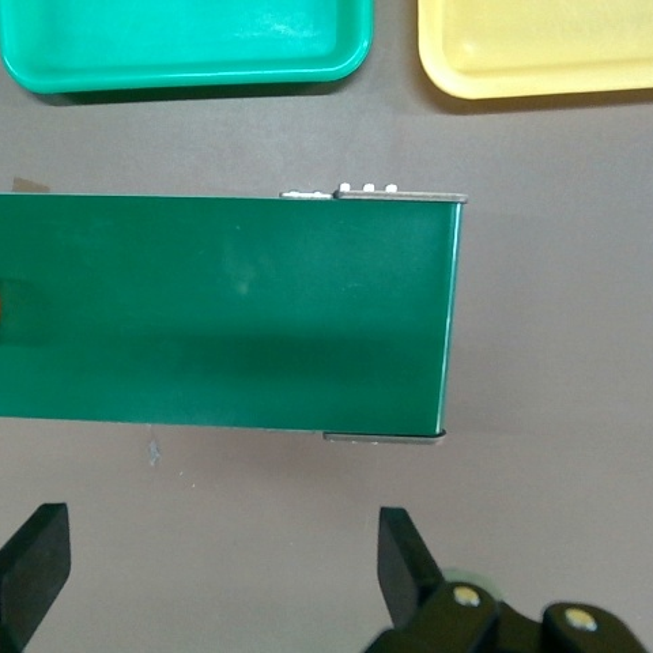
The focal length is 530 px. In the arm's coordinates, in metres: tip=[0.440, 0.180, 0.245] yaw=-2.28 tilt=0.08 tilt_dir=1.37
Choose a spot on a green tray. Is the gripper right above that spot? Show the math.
Green tray: at (267, 313)
Spot straight below the gripper: (264, 376)
Offset right in the picture ~ 0.002 m
Offset up in the picture ~ 0.042 m
Picture right, in the arm's axes = (cos(yaw), sin(yaw)) = (cos(-2.28), sin(-2.28)) = (-0.651, -0.759)
Picture up, in the arm's axes = (-sin(yaw), cos(yaw)) = (0.759, -0.651)
Move = offset right * picture right + offset up * picture up = 0.002 * (-0.651, -0.759) + 0.042 * (0.759, -0.651) = (0.031, -0.029) m
Target = tip + move = (0.440, 0.180) + (0.031, -0.029) = (0.471, 0.151) m
Length of the move = sqrt(0.031**2 + (-0.029)**2) = 0.042 m
Lined up (within 0.02 m)? 0.042 >= 0.02, so no
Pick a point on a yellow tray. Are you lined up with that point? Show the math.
Yellow tray: at (487, 48)
Spot straight below the gripper: (264, 376)
Offset right in the picture ~ 0.153 m
Offset up in the picture ~ 0.217 m
Picture right, in the arm's axes = (cos(yaw), sin(yaw)) = (cos(-2.28), sin(-2.28)) = (-0.651, -0.759)
Picture up, in the arm's axes = (-sin(yaw), cos(yaw)) = (0.759, -0.651)
Move = offset right * picture right + offset up * picture up = 0.153 * (-0.651, -0.759) + 0.217 * (0.759, -0.651) = (0.065, -0.257) m
Target = tip + move = (0.440, 0.180) + (0.065, -0.257) = (0.505, -0.077) m
Length of the move = sqrt(0.065**2 + (-0.257)**2) = 0.265 m
Lined up (within 0.02 m)? 0.265 >= 0.02, so no
